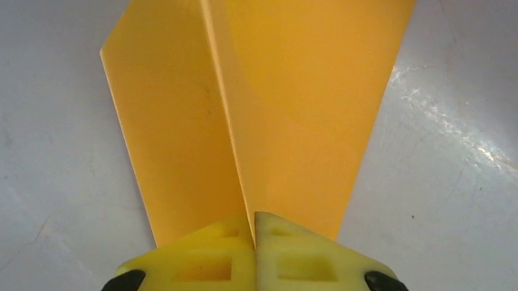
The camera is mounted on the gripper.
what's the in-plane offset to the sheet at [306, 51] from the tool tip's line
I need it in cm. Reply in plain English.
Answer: Approximately 1.8 centimetres to the right and 3.2 centimetres up.
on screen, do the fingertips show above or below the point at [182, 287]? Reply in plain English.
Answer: The fingertips appear above the point at [182, 287] in the image.
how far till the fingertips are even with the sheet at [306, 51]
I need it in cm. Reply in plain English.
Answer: 5.4 centimetres.
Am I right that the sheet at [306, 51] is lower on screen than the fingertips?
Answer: No.
